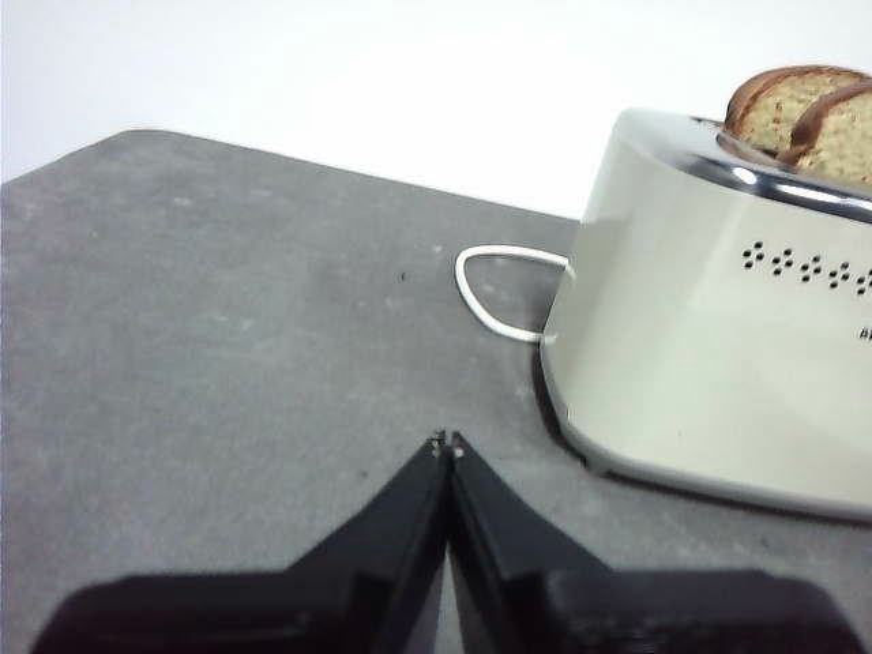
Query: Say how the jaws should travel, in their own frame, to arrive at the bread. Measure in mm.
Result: Right by 222 mm; up by 50 mm; forward by 246 mm
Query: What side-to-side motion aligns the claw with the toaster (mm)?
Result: Right by 126 mm
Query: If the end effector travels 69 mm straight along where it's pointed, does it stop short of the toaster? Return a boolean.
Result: True
